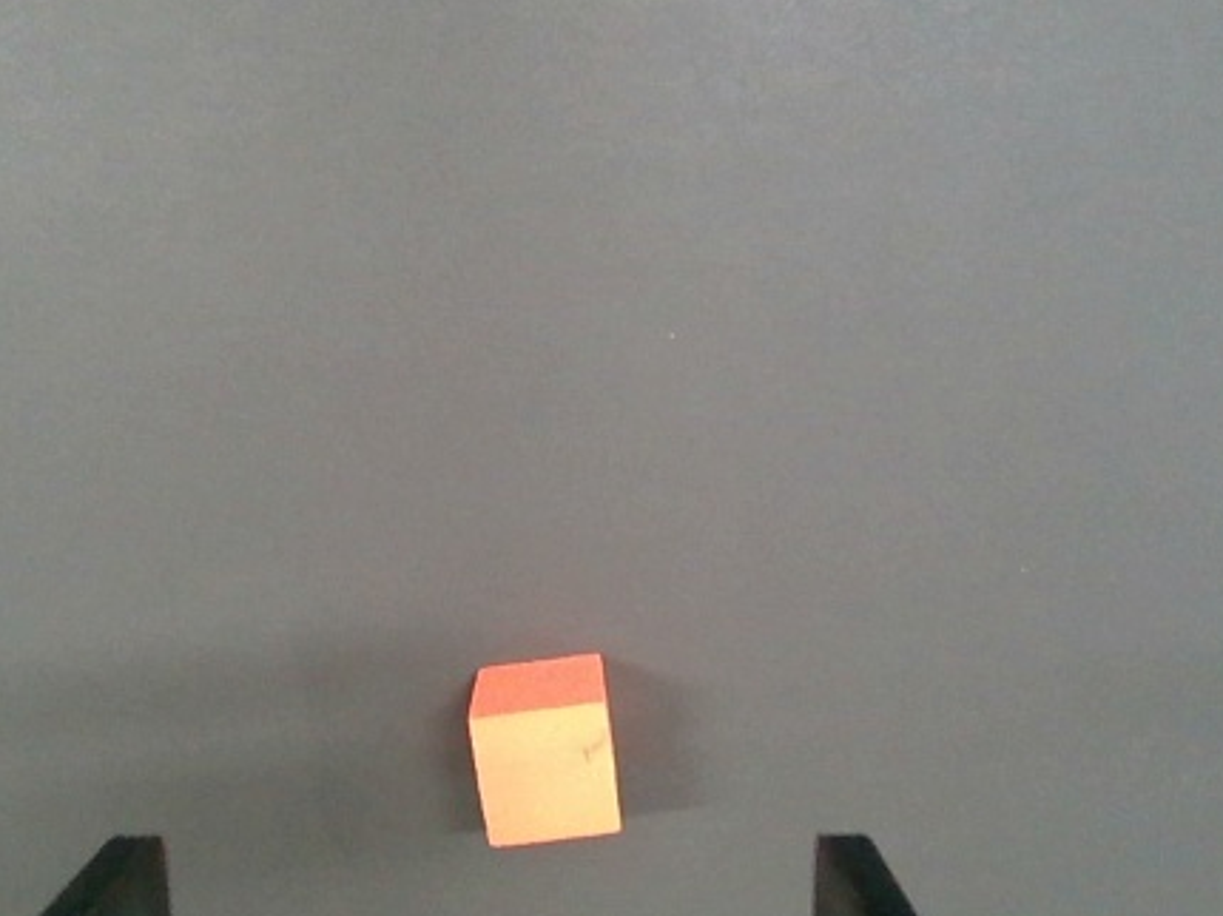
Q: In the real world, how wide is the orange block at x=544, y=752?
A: It's about 2.4 in across.
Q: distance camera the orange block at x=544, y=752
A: 19.2 in from the camera.
